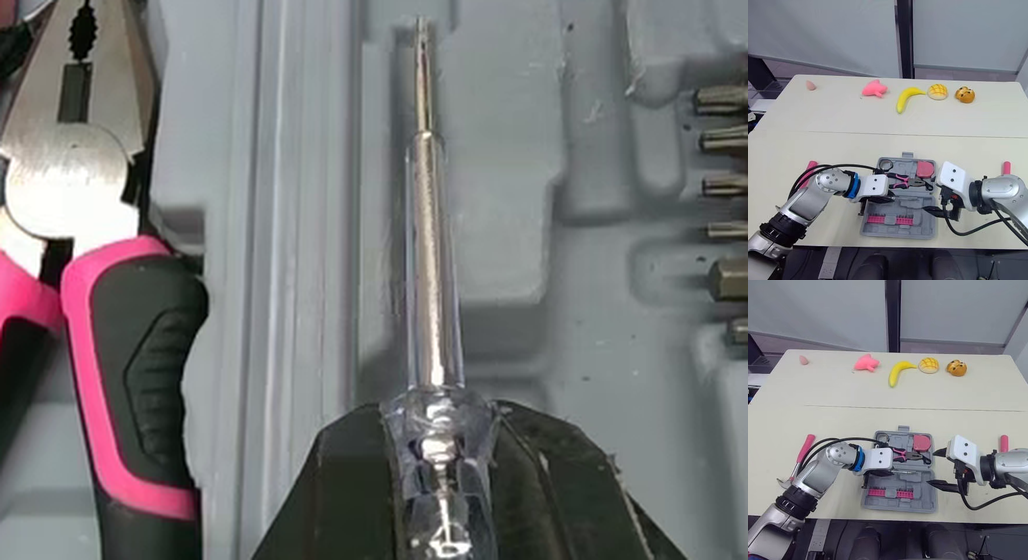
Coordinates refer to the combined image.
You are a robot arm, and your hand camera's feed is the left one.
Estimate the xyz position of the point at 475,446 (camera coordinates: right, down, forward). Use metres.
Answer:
(0.012, 0.020, 0.095)

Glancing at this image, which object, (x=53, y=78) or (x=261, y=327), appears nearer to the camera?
(x=261, y=327)

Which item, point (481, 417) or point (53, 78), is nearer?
point (481, 417)

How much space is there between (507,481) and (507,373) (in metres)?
0.042

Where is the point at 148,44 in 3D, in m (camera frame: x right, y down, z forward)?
(-0.040, -0.041, 0.148)

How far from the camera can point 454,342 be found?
0.359 feet

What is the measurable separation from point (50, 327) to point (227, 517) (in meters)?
0.044

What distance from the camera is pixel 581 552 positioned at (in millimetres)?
65

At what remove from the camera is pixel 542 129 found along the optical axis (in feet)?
0.423

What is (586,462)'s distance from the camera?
78 millimetres

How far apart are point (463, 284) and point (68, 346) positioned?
0.066 metres

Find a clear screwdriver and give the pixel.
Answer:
(428, 264)

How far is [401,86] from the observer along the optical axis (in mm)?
135

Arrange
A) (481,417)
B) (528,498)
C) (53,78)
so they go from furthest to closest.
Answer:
(53,78), (481,417), (528,498)

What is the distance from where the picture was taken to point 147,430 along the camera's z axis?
11.7cm

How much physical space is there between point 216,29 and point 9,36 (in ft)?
0.134

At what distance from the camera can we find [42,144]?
138 millimetres

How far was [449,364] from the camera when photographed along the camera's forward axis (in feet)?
0.346
